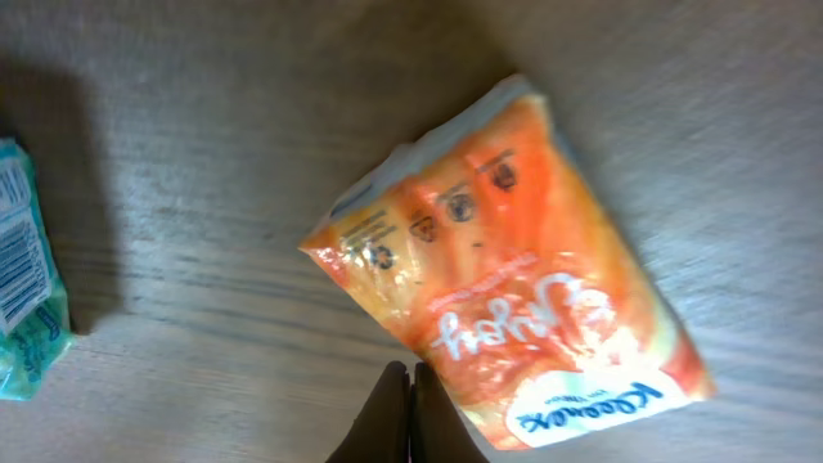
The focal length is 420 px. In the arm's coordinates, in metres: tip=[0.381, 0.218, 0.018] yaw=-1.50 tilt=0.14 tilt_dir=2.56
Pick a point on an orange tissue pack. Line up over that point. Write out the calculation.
Orange tissue pack: pixel (516, 269)
Spot straight below the gripper: (416, 301)
Gap right in the image ≈ 0.022 m
Gap up in the image ≈ 0.029 m
Image right, in the arm's axes = (cos(yaw), sin(yaw)) = (cos(-1.50), sin(-1.50)) = (0.071, -0.997)
Image up, in the arm's axes = (-sin(yaw), cos(yaw)) = (0.997, 0.071)
Move = gap right × image right + gap up × image up = 0.022 × (0.071, -0.997) + 0.029 × (0.997, 0.071) = (0.030, -0.020) m
New position = tip + move = (0.381, 0.218) + (0.030, -0.020) = (0.411, 0.198) m
Distance to move = √(0.030² + (-0.020)²) = 0.036 m
Lined up before the move (within 0.02 m)? 0.036 ≥ 0.02, so no
